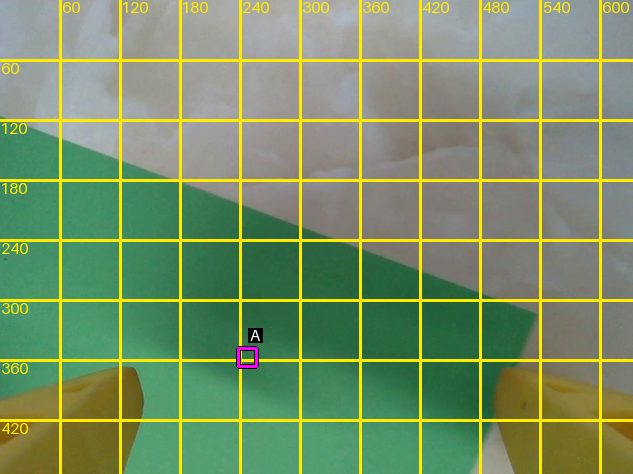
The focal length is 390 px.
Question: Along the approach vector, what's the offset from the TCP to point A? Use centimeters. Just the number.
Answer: 1.8

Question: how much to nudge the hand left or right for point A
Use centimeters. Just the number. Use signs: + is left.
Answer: 2.0

